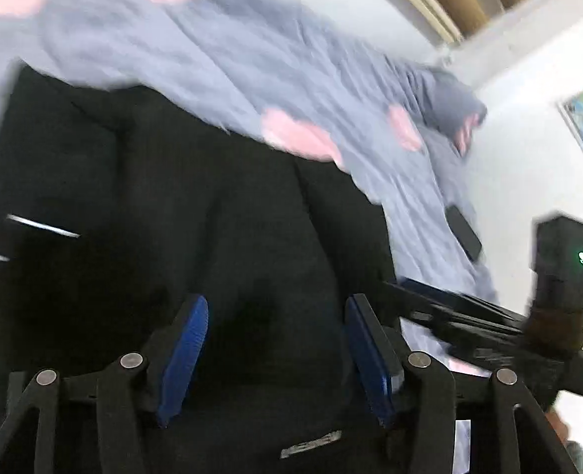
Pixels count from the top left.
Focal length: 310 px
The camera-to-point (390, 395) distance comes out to 7.2cm.
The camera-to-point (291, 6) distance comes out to 52.3cm.
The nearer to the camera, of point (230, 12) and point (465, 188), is point (230, 12).
